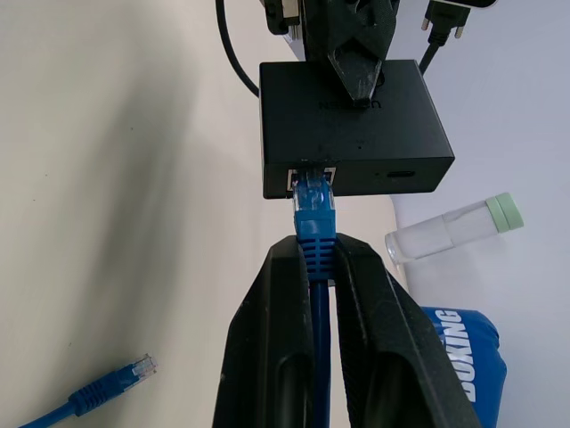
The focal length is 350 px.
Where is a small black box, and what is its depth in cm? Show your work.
Pixel: (388, 146)
Edge pixels: (262, 130), (441, 125)
Size in the image = √((441 − 262)² + (130 − 125)²) = 179 px
True size ≈ 5.7 cm
Distance from the camera = focal length × true size ÷ size in the image = 350 × 5.7 ÷ 179 = 11.1 cm
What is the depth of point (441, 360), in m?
0.060
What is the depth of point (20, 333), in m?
0.145
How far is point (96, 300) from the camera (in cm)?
17.8
